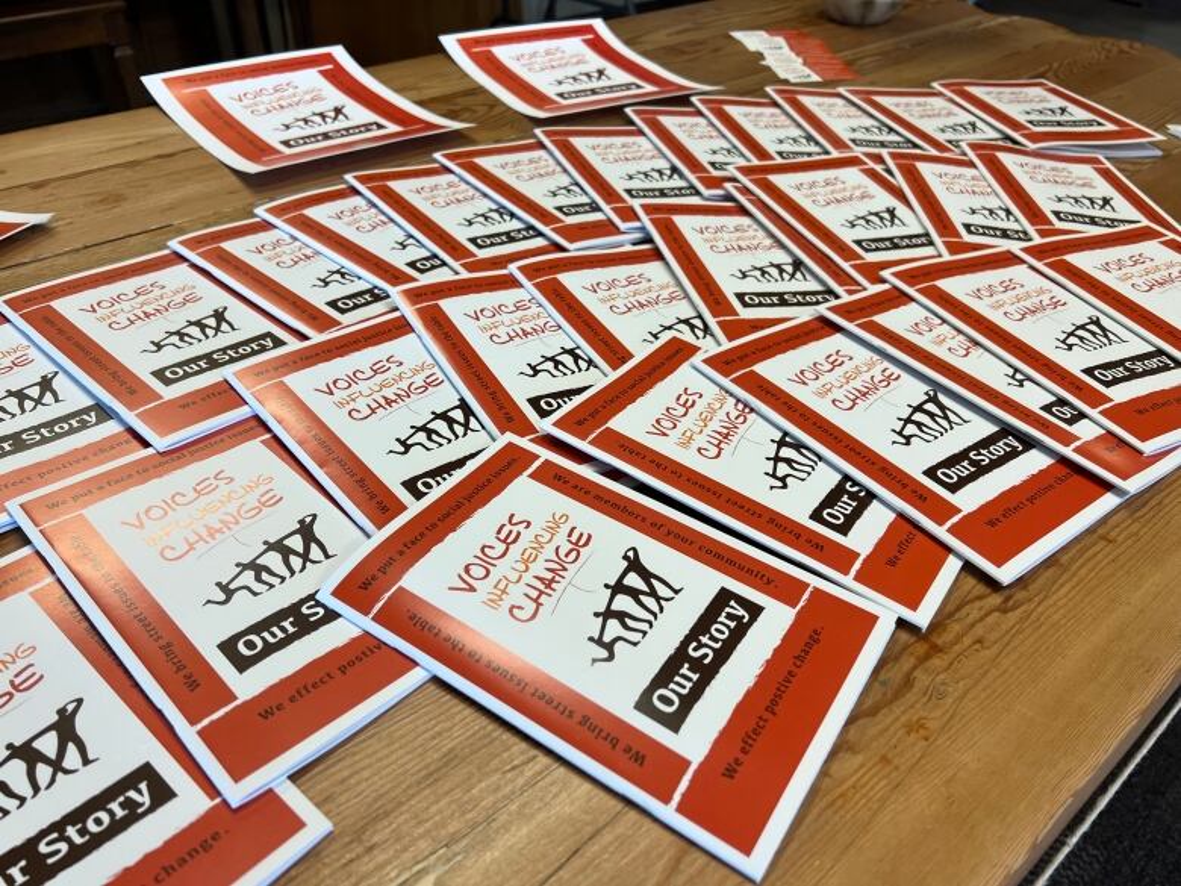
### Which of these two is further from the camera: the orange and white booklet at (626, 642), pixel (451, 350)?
pixel (451, 350)

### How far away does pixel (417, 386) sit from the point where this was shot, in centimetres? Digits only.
61.3

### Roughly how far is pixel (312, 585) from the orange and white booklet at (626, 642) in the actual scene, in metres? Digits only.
0.125

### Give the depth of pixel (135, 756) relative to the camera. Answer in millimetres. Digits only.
452

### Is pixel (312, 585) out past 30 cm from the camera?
Yes

